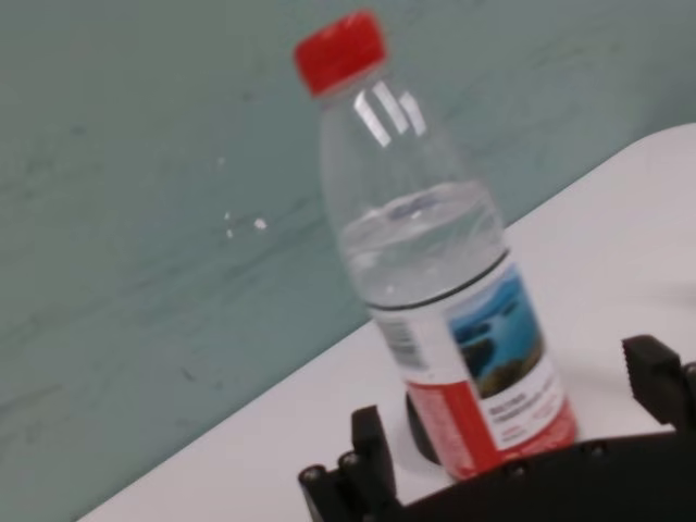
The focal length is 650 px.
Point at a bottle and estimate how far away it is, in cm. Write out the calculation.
Pixel: (417, 223)
Edges: (351, 276), (497, 212)
Size in pixels = sqrt((497 - 351)^2 + (276 - 212)^2) = 159 px
Actual size ≈ 6.2 cm
Depth = focal length * actual size / size in pixels = 650 * 6.2 / 159 = 25.3 cm
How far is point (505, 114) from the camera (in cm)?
63.8
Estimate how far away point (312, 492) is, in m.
0.163
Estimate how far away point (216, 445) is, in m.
0.490
